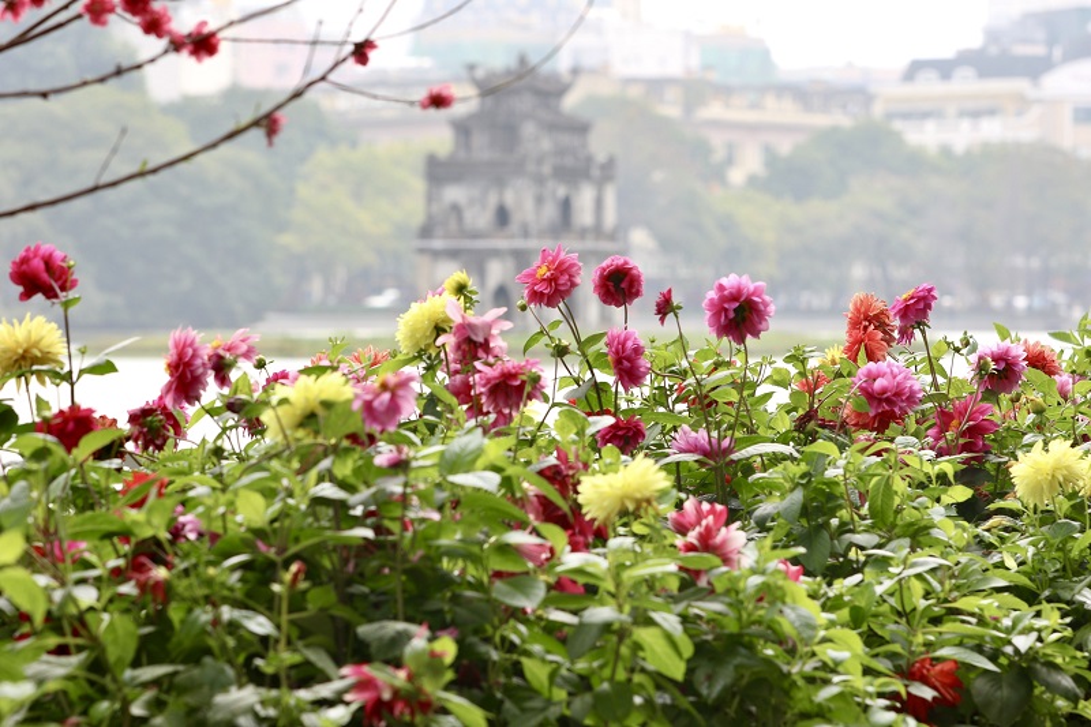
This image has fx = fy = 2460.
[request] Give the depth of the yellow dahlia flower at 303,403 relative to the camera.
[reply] Depth: 268.6 centimetres.
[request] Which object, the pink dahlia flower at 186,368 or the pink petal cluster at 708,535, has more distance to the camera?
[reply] The pink dahlia flower lies farther out.
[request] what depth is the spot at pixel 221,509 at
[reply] The camera is 274.3 centimetres from the spot at pixel 221,509.
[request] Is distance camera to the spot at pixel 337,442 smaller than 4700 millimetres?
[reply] yes
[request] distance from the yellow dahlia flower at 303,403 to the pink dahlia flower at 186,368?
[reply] About 53.8 centimetres apart.
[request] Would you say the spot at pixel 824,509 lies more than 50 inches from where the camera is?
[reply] yes
